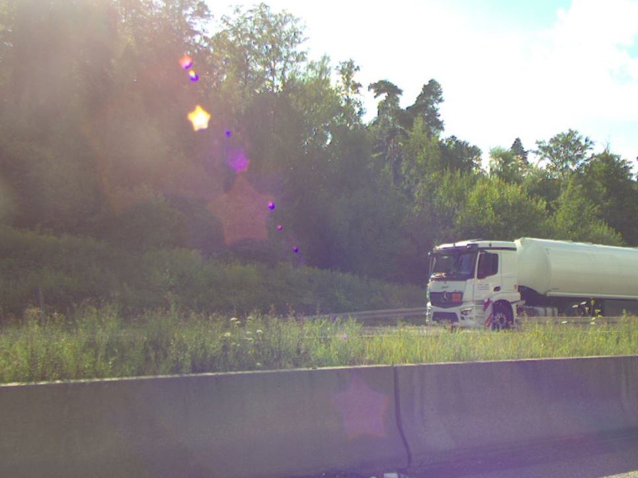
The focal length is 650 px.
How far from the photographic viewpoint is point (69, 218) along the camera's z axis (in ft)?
112

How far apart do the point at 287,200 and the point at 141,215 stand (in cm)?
2099

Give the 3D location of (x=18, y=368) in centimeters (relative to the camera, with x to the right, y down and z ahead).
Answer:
(-214, 88, 457)

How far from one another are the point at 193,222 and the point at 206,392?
121ft

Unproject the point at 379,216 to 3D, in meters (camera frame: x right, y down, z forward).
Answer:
(4.40, -1.57, 47.42)

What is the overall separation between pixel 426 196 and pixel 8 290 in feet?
128

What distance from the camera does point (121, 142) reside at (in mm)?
47561

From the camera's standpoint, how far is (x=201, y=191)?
43.0 m

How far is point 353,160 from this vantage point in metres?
52.3

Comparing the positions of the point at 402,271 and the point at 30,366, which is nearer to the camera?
the point at 30,366

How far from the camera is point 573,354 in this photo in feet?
23.1

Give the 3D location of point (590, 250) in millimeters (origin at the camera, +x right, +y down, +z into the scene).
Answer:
(10105, 414, 24277)

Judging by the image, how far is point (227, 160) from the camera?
4784 centimetres

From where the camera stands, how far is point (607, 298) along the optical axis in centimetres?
2506

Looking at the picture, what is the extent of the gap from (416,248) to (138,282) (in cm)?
2454

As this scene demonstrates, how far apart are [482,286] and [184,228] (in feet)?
75.8

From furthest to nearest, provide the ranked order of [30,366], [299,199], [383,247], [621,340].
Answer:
[299,199], [383,247], [621,340], [30,366]

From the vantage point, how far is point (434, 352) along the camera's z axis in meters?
6.45

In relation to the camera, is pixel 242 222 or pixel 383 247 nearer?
pixel 242 222

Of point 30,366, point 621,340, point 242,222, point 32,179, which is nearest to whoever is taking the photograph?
point 30,366

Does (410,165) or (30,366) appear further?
(410,165)

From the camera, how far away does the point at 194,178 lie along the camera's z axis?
142 ft

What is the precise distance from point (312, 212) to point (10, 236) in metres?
25.1
